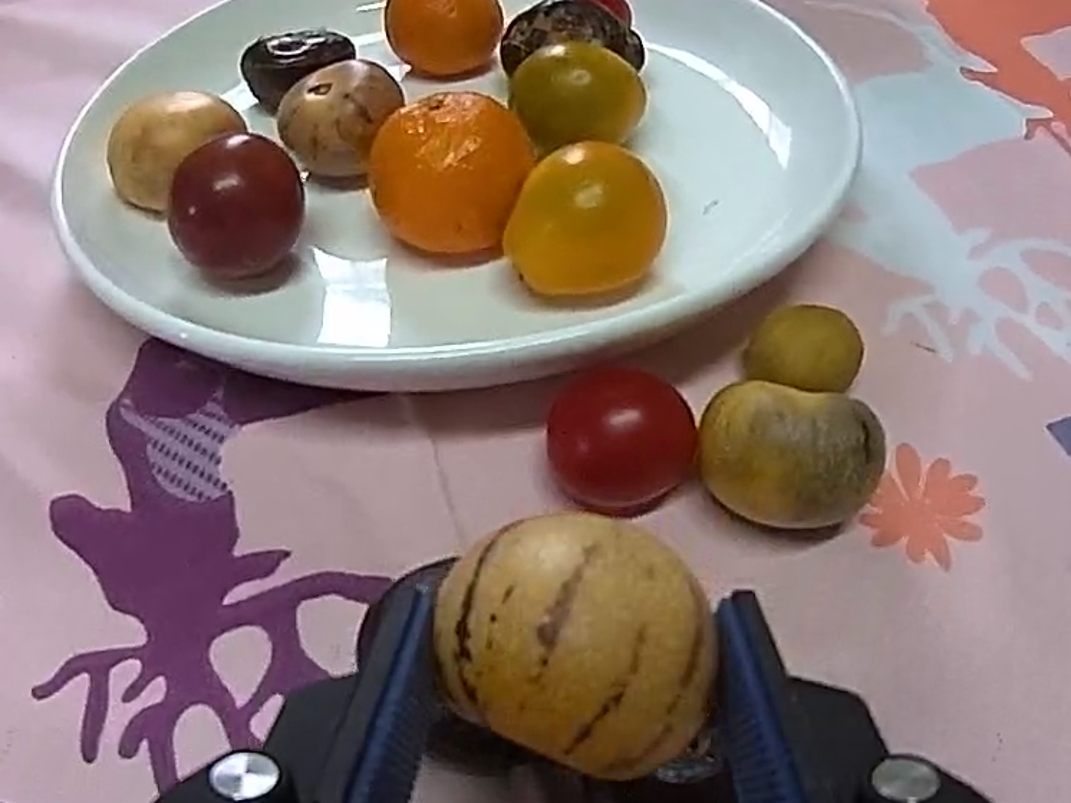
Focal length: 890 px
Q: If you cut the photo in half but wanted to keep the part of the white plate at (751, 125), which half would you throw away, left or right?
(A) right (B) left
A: B
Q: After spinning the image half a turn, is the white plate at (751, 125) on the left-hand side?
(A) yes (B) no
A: A
